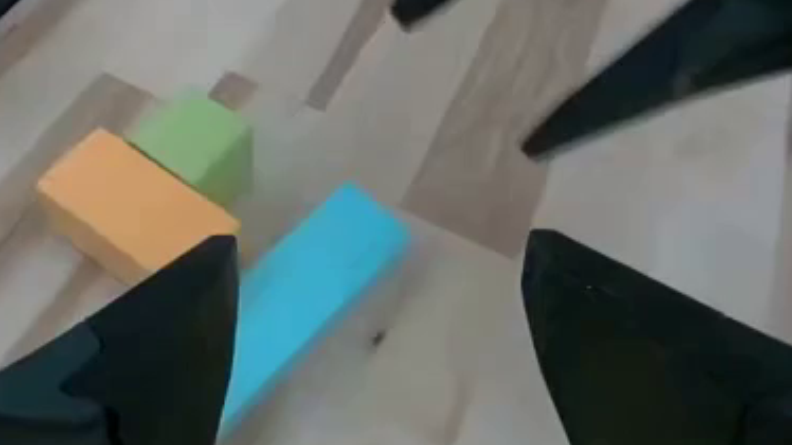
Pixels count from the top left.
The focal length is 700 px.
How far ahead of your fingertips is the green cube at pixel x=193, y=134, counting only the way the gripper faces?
The approach depth from the fingertips to the green cube at pixel x=193, y=134 is about 4.8 inches.

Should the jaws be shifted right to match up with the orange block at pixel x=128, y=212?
no

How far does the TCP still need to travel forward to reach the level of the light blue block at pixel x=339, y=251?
In the gripper's forward direction, the gap from the tips to the light blue block at pixel x=339, y=251 measures 4.1 inches.

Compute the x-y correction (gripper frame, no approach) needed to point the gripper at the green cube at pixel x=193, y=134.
The in-plane displacement from the gripper axis to the green cube at pixel x=193, y=134 amounts to 2.0 inches to the left and 0.8 inches down.

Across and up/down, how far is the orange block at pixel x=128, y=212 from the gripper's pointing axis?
In the end effector's frame, pointing the fingers straight at the orange block at pixel x=128, y=212 calls for a shift of 2.7 inches to the left and 1.5 inches down.

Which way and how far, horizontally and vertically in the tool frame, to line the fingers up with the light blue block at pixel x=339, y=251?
Aligning the claw with the light blue block at pixel x=339, y=251 in the tool frame takes 0.1 inches to the left and 2.2 inches down.

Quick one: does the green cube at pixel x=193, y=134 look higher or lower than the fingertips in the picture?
In the picture, the green cube at pixel x=193, y=134 appears higher than the fingertips.

